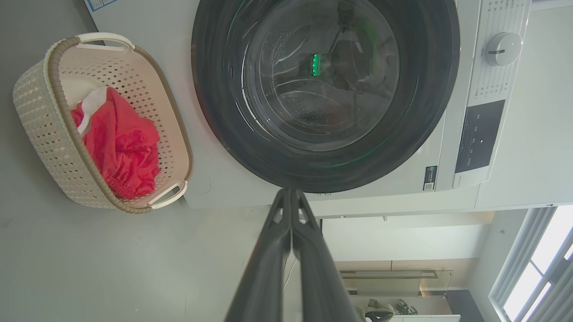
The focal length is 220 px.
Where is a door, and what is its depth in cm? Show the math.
Pixel: (327, 90)
Edge pixels: (198, 96), (449, 96)
Span in pixels = 449 - 198 = 251 px
Real span ≈ 43.6 cm
Depth = focal length · real span / span in pixels = 220 · 43.6 / 251 = 38.2 cm
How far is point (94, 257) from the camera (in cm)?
38.0
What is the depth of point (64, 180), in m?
0.29
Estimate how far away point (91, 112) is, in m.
0.36
